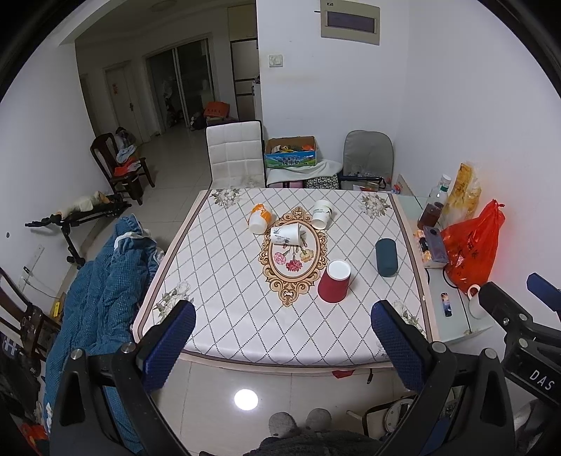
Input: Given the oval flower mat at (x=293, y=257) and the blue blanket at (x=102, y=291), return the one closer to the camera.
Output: The oval flower mat.
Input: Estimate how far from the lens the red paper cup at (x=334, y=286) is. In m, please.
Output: Roughly 0.514 m.
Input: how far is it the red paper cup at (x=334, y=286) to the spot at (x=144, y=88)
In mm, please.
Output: It's about 5151 mm.
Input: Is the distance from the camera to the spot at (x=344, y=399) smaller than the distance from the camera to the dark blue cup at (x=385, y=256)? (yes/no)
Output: No.
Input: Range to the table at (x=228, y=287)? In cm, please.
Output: Looks like 60.9 cm.
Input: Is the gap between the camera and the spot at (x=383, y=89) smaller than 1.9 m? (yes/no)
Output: Yes.
